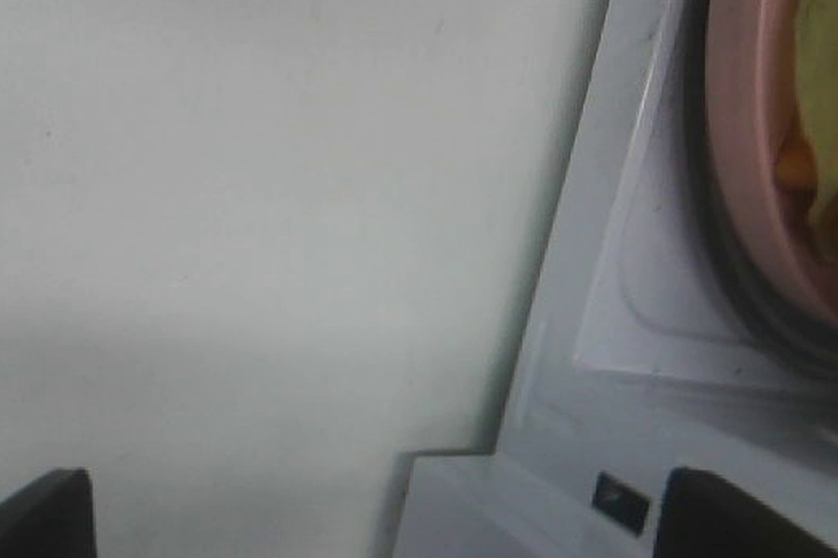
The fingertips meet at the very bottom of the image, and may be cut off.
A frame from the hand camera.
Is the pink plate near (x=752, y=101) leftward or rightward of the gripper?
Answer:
Right.
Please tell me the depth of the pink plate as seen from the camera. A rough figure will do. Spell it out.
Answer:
Twenty-four centimetres.
